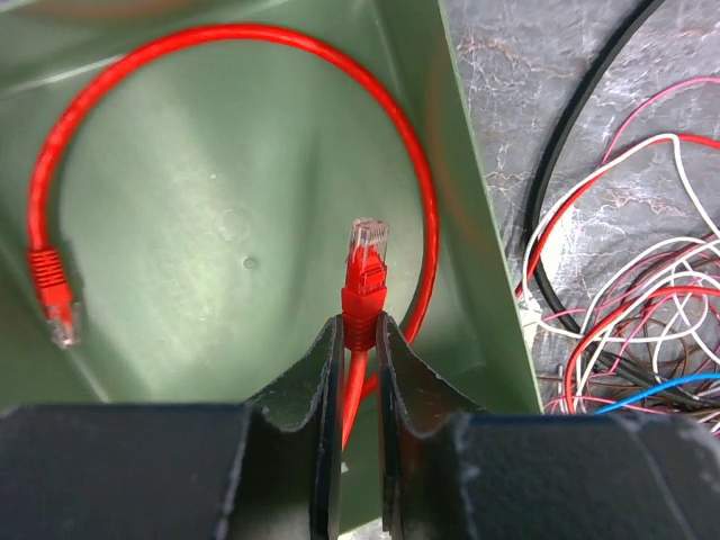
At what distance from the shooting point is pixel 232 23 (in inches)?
6.52

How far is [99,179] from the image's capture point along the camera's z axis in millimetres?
175

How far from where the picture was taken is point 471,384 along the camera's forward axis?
0.733ft

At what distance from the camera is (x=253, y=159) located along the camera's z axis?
7.20 inches

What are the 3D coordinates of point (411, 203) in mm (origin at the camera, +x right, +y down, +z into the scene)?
(20, -31, 201)

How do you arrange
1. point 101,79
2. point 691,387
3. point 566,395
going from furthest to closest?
point 691,387, point 566,395, point 101,79

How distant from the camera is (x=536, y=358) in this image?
0.240 meters

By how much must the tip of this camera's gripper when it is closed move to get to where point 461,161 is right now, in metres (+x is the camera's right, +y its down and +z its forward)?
(0.035, -0.057, 0.003)

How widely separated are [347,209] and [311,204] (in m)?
0.016

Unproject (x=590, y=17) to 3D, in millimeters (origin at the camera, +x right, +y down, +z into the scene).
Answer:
(99, -112, 192)

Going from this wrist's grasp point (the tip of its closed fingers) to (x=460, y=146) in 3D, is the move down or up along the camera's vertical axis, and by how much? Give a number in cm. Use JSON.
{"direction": "up", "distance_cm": 6.1}

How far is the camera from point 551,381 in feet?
0.801

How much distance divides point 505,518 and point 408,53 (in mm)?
166

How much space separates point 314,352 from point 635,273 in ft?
0.657

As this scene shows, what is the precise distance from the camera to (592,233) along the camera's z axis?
0.738 ft

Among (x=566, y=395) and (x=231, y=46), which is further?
(x=566, y=395)

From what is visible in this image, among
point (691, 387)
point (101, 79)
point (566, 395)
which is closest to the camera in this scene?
point (101, 79)

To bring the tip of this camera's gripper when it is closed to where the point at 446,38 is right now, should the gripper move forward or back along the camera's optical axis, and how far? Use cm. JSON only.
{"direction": "back", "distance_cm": 2.1}

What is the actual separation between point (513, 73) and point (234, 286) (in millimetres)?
156

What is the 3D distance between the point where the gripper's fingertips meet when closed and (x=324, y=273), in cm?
5.9

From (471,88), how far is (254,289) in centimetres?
13.1

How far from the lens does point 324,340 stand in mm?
117

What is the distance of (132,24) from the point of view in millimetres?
148

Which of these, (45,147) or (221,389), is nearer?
(45,147)

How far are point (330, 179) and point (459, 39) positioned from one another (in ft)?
0.264

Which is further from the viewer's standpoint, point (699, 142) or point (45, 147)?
point (699, 142)

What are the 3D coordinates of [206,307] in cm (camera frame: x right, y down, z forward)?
(-7.2, 1.6, 19.8)
